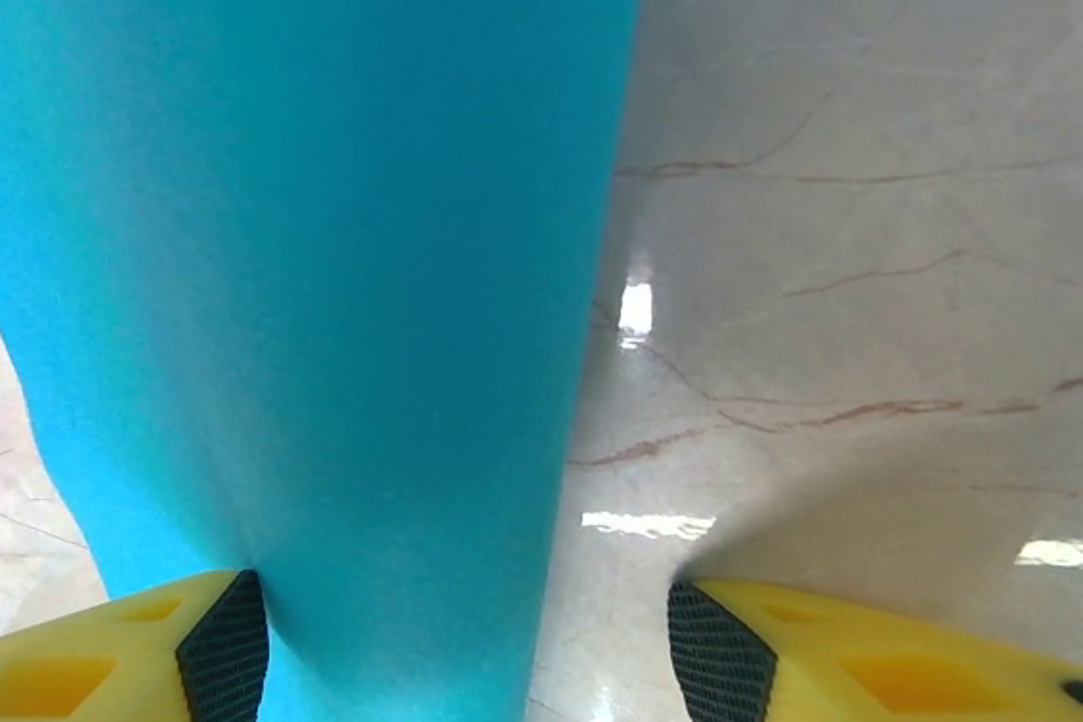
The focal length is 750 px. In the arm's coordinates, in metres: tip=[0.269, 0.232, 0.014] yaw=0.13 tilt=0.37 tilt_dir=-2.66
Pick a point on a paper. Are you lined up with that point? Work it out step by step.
Paper: pixel (302, 245)
Spot straight below the gripper: (474, 606)
Error right in the image ~ -0.017 m
Error up in the image ~ 0.048 m
Image right, in the arm's axes = (cos(yaw), sin(yaw)) = (cos(0.13), sin(0.13)) = (0.992, 0.130)
Image up, in the arm's axes = (-sin(yaw), cos(yaw)) = (-0.130, 0.992)
Move = error right * image right + error up * image up = -0.017 * (0.992, 0.130) + 0.048 * (-0.130, 0.992) = (-0.023, 0.045) m
New position = tip + move = (0.269, 0.232) + (-0.023, 0.045) = (0.246, 0.277) m
Length of the move = sqrt((-0.023)**2 + 0.045**2) = 0.051 m
Lined up (within 0.02 m)? 0.051 >= 0.02, so no
